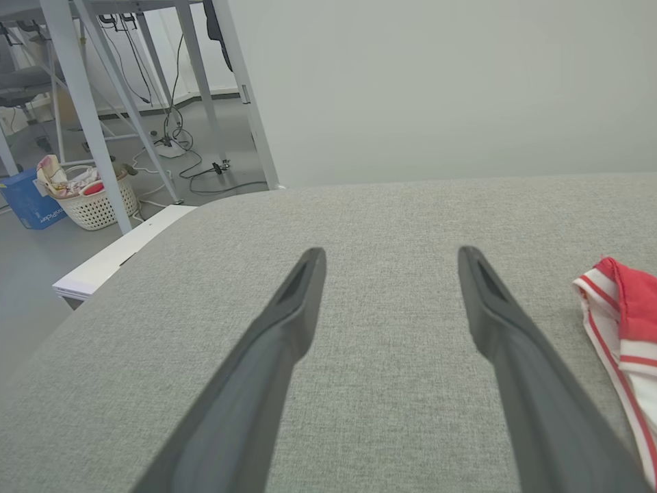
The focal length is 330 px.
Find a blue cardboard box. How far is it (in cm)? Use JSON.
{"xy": [39, 211], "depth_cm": 133.0}
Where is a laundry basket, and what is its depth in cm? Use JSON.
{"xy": [87, 209], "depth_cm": 124.2}
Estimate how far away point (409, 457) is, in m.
0.175
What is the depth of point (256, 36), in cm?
58.6
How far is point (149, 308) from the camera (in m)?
0.295
